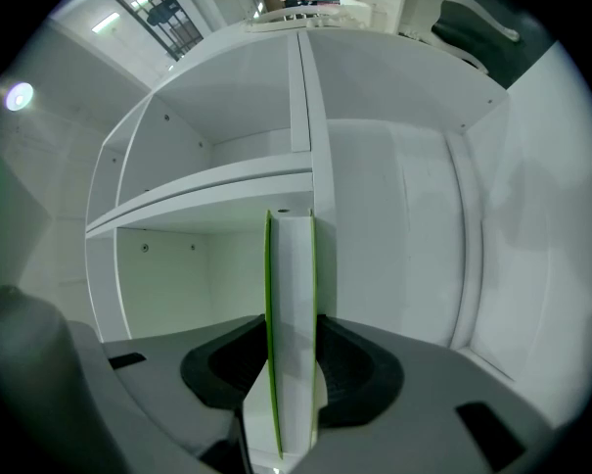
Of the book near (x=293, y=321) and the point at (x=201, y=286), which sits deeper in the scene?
The point at (x=201, y=286) is more distant.

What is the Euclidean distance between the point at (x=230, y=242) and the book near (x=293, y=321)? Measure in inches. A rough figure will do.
13 inches

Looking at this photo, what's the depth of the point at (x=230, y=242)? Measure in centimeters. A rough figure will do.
It's about 36 centimeters away.

